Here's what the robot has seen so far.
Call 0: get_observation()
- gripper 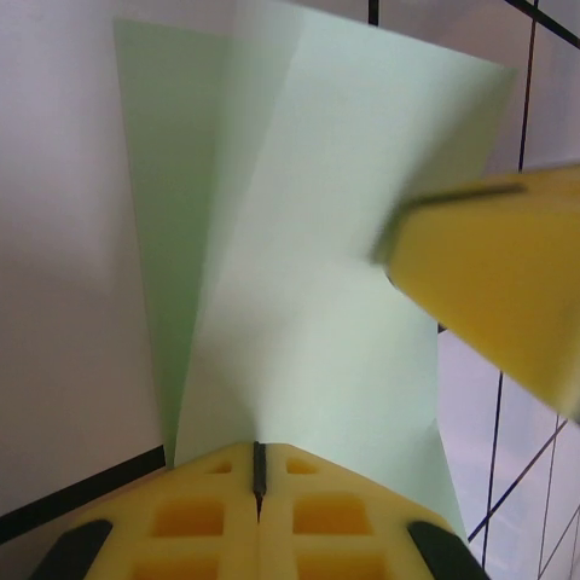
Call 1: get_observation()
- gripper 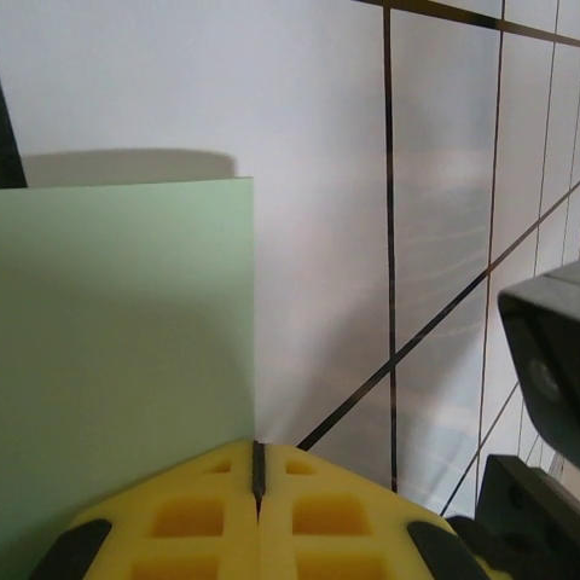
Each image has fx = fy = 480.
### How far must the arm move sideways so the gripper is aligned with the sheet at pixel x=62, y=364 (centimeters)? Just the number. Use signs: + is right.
-2.6

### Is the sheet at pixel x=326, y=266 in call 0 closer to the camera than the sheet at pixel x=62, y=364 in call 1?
no

